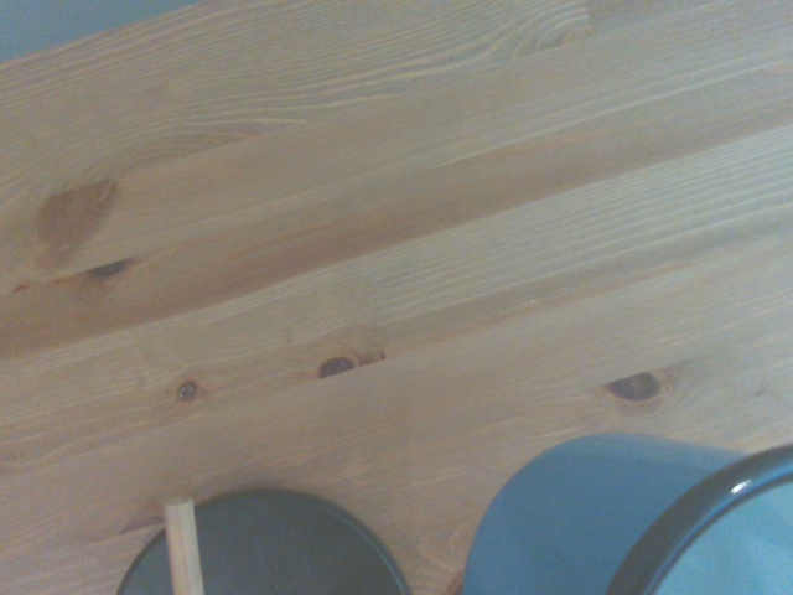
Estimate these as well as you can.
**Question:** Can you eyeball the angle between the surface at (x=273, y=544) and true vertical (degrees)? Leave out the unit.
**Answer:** 89

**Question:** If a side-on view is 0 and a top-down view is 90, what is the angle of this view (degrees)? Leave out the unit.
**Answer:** 81

